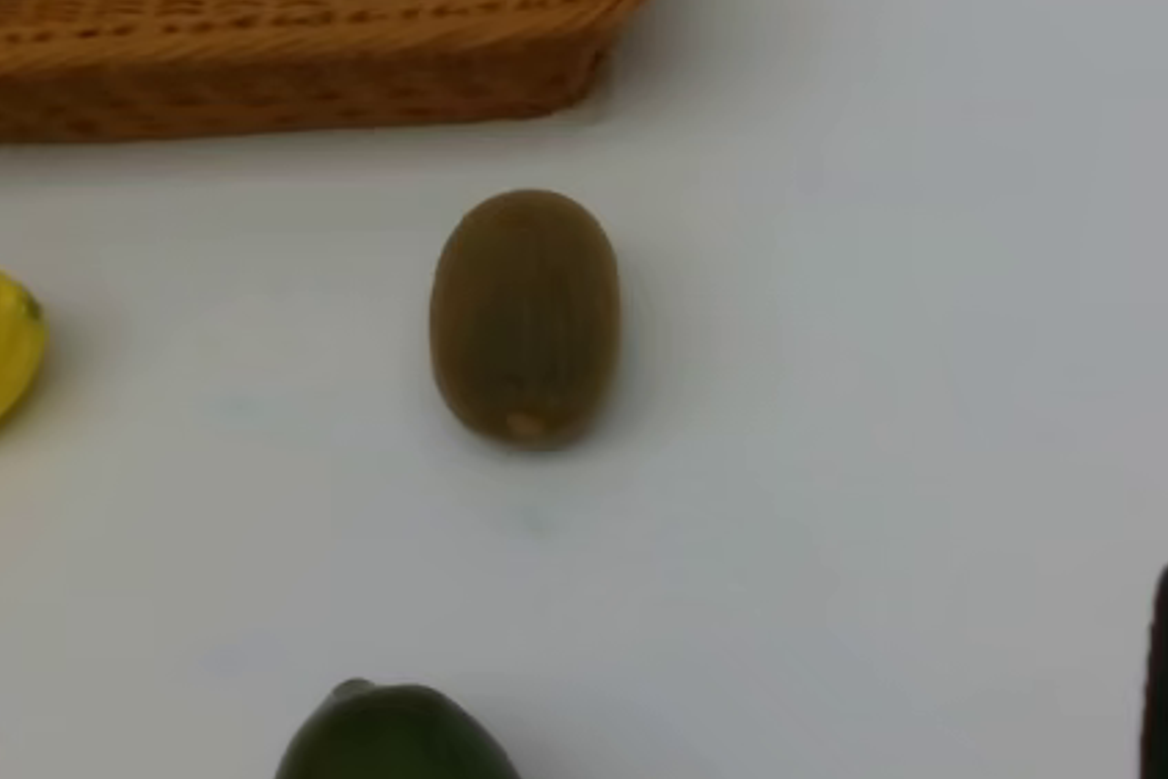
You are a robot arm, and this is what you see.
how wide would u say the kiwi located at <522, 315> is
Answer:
About 5.2cm
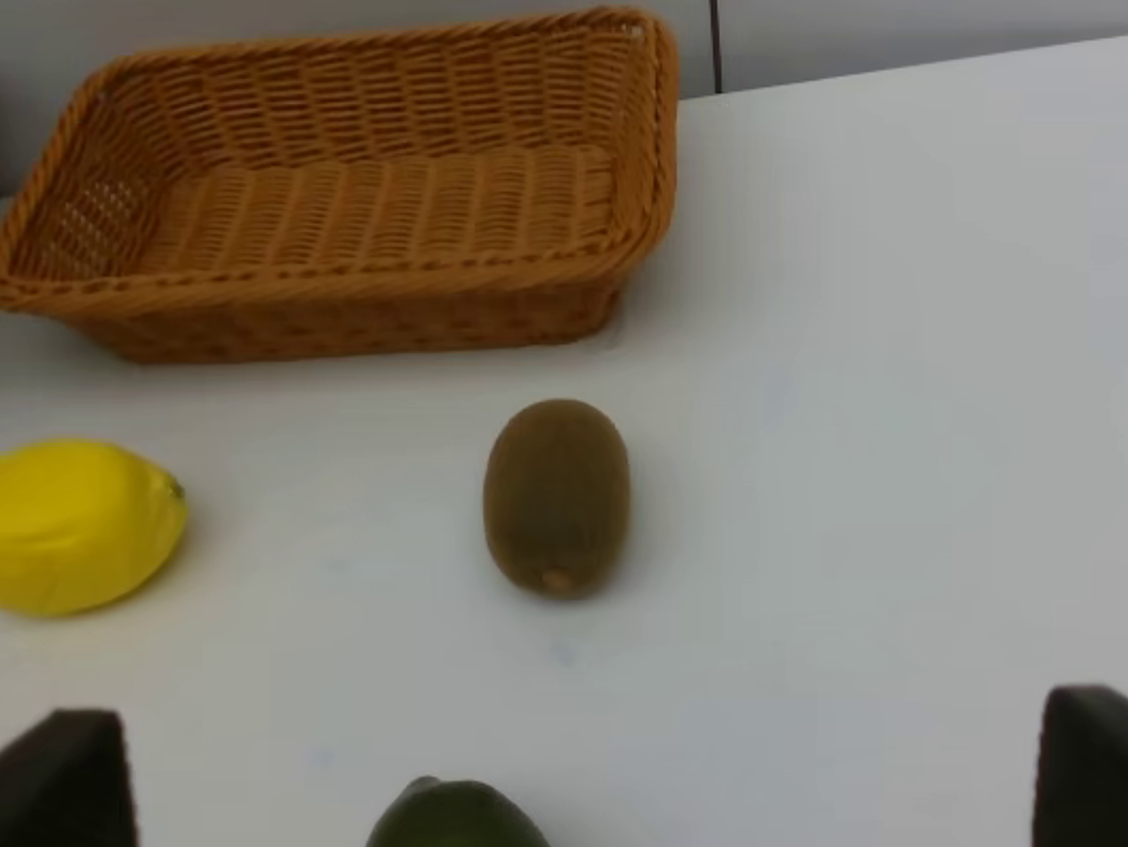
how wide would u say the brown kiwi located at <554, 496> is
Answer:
About 5.2cm
